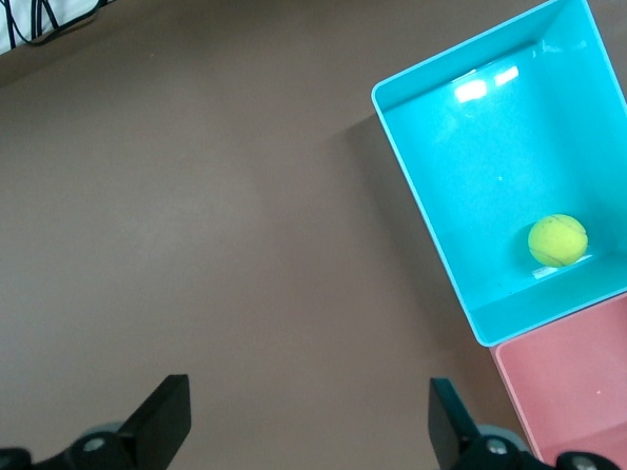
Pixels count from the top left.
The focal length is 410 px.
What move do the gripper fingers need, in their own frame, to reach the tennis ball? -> 277 millimetres to the right, 21 millimetres up, 324 millimetres forward
